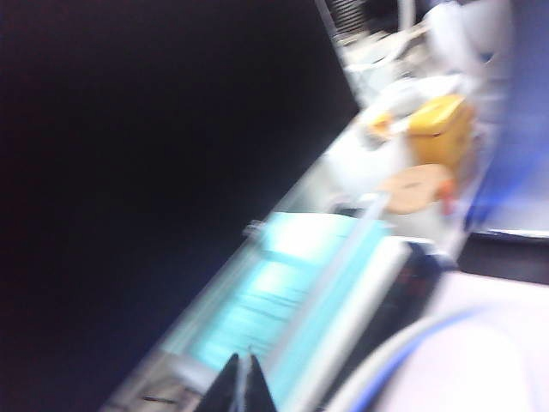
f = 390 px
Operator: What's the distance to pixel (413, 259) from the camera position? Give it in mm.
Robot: Around 469 millimeters
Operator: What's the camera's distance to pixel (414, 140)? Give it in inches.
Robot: Around 22.6 inches
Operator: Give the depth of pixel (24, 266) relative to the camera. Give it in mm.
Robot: Around 271 millimeters
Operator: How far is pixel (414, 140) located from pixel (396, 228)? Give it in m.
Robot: Around 0.139 meters
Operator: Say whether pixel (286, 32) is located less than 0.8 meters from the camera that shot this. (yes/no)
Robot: Yes
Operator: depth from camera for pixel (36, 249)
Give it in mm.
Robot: Around 276 millimeters
